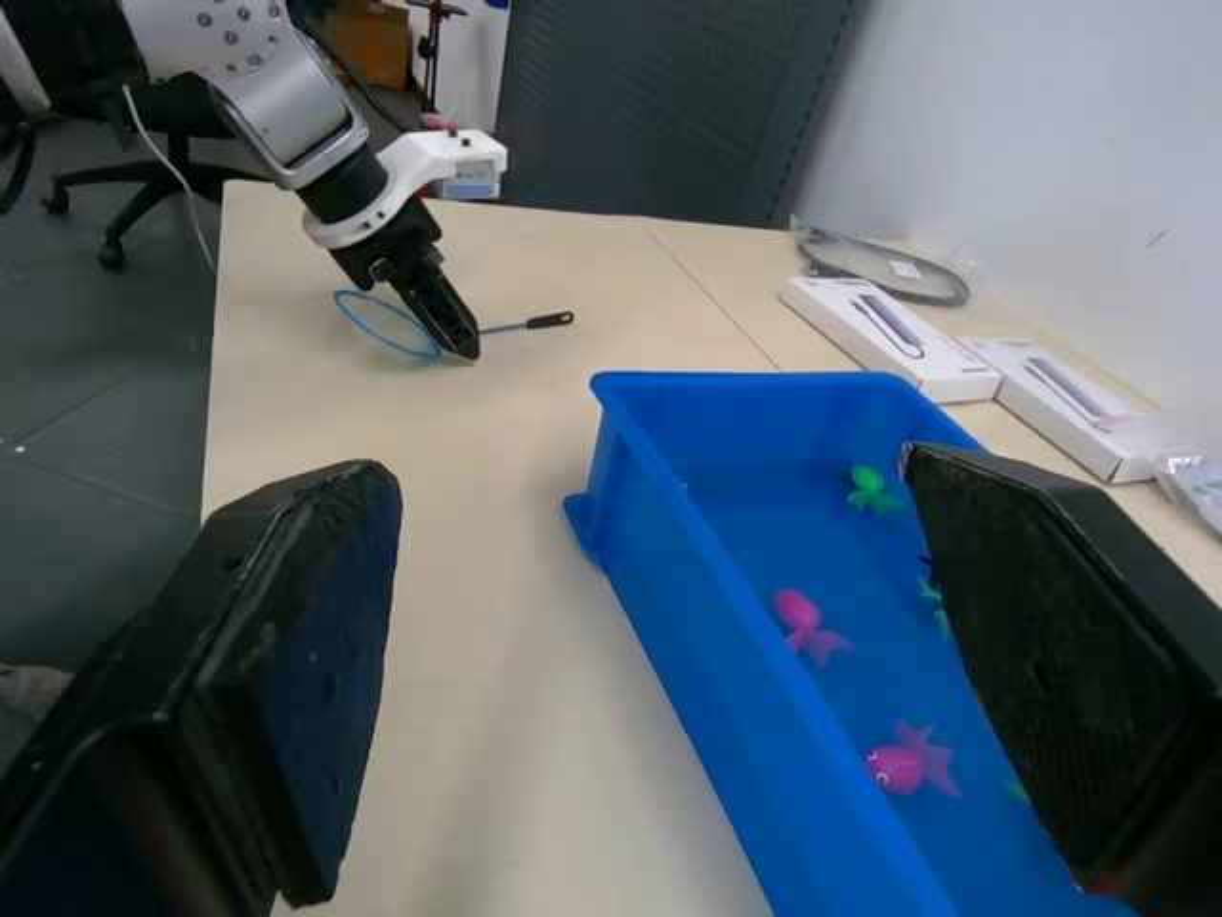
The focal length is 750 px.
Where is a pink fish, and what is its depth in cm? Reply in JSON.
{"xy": [799, 612], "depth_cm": 33.6}
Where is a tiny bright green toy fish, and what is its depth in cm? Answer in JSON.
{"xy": [871, 495], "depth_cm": 41.6}
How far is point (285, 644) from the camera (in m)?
0.060
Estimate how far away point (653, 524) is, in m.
0.296
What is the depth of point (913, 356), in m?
0.618
